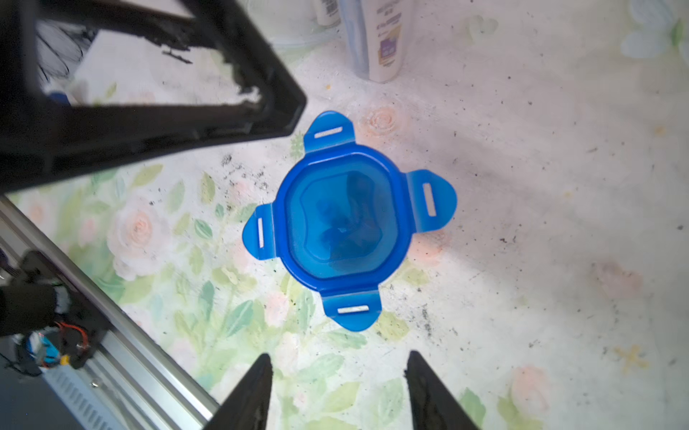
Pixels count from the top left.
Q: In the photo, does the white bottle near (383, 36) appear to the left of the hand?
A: No
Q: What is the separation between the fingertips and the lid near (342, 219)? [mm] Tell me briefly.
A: Distance from the fingertips to the lid near (342, 219): 70 mm.
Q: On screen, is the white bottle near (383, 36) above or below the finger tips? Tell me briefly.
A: The white bottle near (383, 36) appears above the finger tips in the camera image.
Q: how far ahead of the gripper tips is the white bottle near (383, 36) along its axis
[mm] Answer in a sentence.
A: The white bottle near (383, 36) lies ahead of the gripper tips, along the gripper axis, by 252 mm.
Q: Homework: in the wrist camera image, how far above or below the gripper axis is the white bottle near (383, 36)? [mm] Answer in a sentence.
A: The vertical component of the white bottle near (383, 36)'s offset from the gripper axis, in the wrist image, is 140 mm up.
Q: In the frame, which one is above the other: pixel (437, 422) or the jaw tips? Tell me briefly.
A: The jaw tips appear above pixel (437, 422) in the frame.
